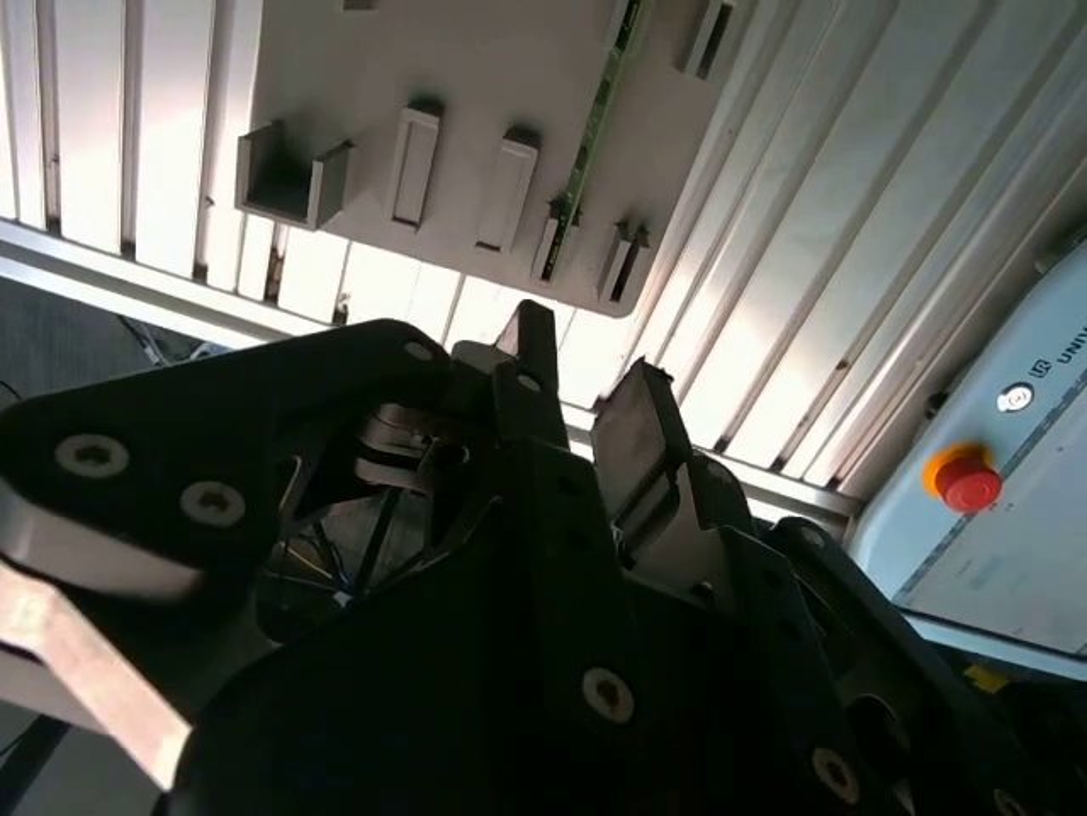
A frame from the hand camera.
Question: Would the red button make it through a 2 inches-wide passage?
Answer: yes

